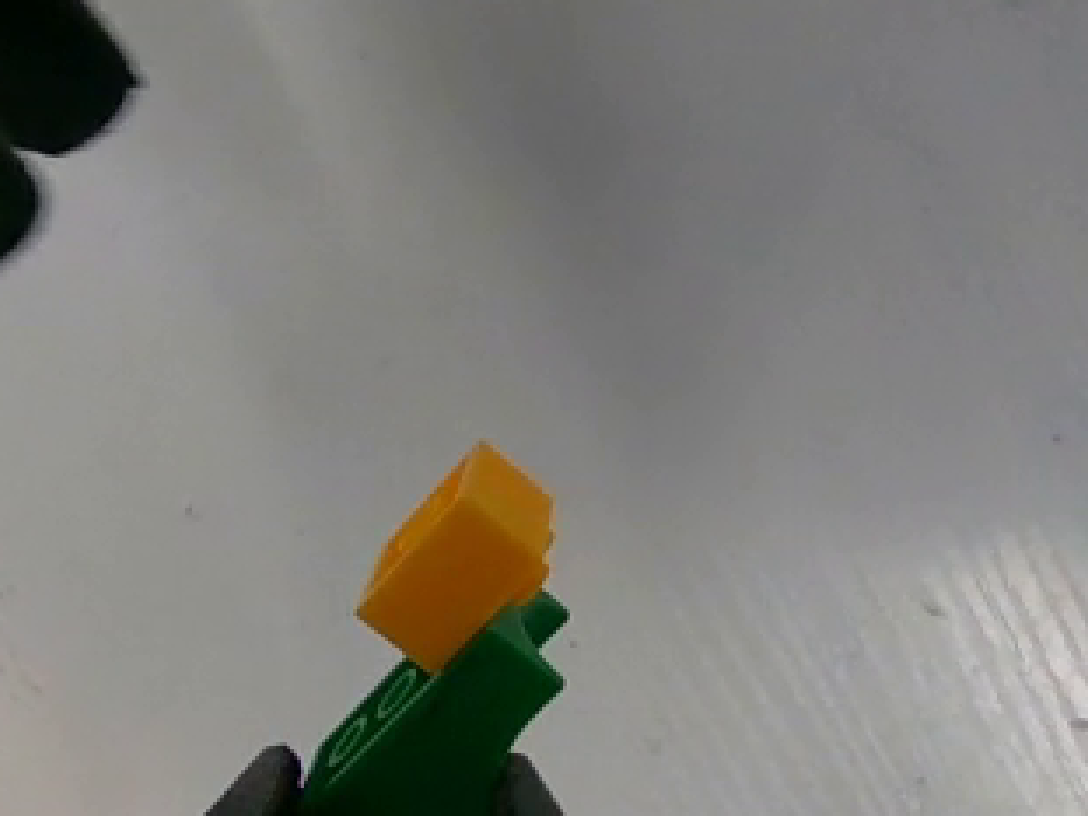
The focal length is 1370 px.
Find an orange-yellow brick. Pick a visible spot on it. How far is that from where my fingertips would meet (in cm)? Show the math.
Where the fingertips would meet: pixel (398, 777), depth ~ 14.9 cm
Orange-yellow brick: pixel (470, 555), depth ~ 12.6 cm
Forward = object depth - fingertip depth = 12.6 - 14.9 = -2.3 cm
Right of the fingertips ~ 0.8 cm
Down from the fingertips ~ -2.3 cm
Straight-line distance = sqrt(forward**2 + right**2 + down**2) = sqrt((-2.3)**2 + 0.8**2 + (-2.3)**2) = 3.3 cm
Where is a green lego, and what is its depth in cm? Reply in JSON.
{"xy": [400, 789], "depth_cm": 13.6}
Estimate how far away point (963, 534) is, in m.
0.22
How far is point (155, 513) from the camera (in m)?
0.29
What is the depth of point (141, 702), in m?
0.30
